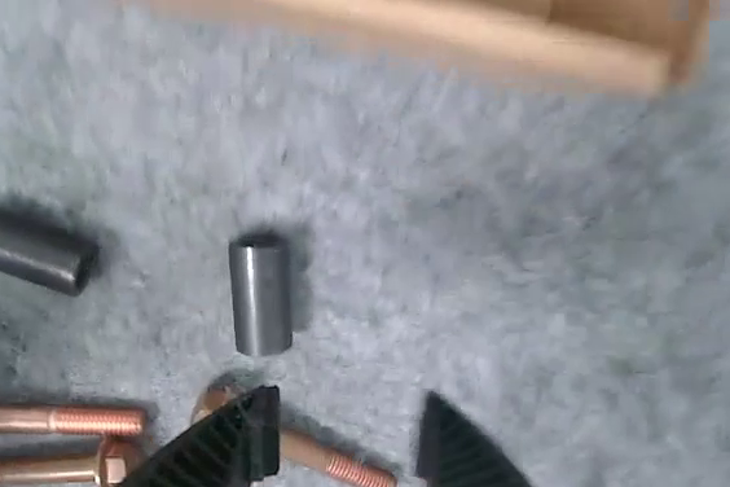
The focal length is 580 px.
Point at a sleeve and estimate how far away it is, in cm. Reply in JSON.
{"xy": [260, 294], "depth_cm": 17.0}
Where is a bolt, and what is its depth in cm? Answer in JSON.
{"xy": [335, 468], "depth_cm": 19.9}
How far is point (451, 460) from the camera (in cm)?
10.3
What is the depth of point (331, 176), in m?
0.175
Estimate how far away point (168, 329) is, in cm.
19.1
